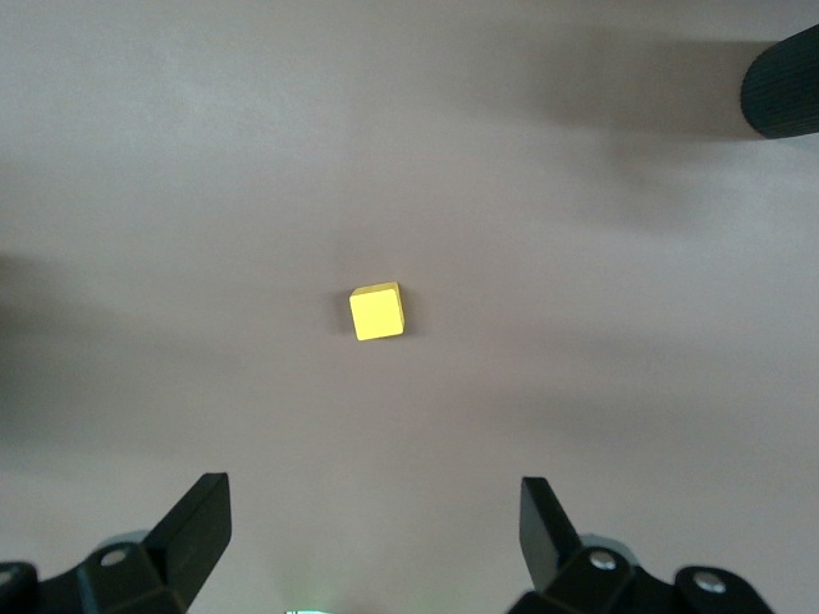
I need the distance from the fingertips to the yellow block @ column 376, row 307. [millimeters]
361
